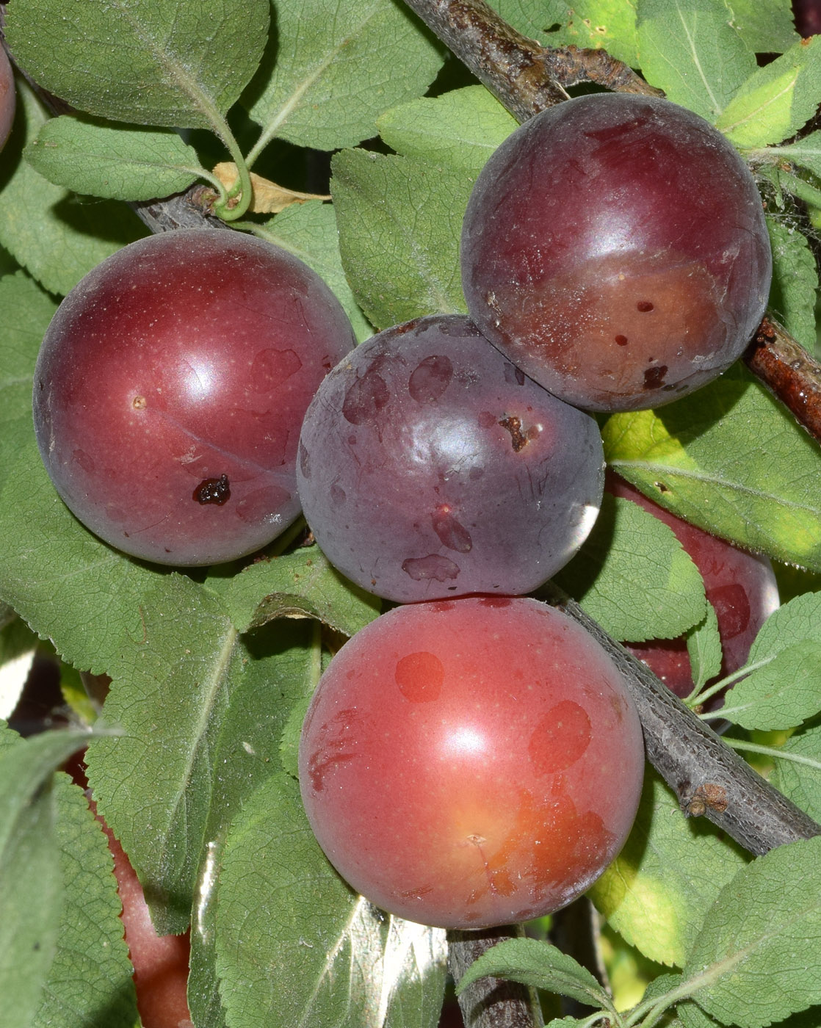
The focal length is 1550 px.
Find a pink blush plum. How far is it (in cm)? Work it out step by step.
Location: (471, 761)
Edge pixels: (302, 788), (638, 736)
Apparent size = √((638 - 302)² + (788 - 736)²) = 340 px
Actual size ≈ 4.2 cm
Depth = focal length × actual size / apparent size = 1550 × 4.2 / 340 = 19.1 cm
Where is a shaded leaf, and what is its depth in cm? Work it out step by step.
Location: (112, 158)
Edge pixels: (26, 148), (200, 171)
Apparent size = √((200 - 26)² + (171 - 148)²) = 176 px
Actual size ≈ 2.5 cm
Depth = focal length × actual size / apparent size = 1550 × 2.5 / 176 = 22.0 cm
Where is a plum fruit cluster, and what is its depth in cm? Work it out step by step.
Location: (435, 483)
Edge pixels: (404, 915), (515, 131)
Apparent size = √((515 - 404)² + (915 - 131)²) = 792 px
Actual size ≈ 9.8 cm
Depth = focal length × actual size / apparent size = 1550 × 9.8 / 792 = 19.2 cm
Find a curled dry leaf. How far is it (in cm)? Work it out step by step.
Location: (263, 192)
Edge pixels: (214, 172), (329, 198)
Apparent size = √((329 - 214)² + (198 - 172)²) = 118 px
Actual size ≈ 1.8 cm
Depth = focal length × actual size / apparent size = 1550 × 1.8 / 118 = 23.6 cm
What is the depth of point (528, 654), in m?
0.194
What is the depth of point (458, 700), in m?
0.191
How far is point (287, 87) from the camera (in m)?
0.237
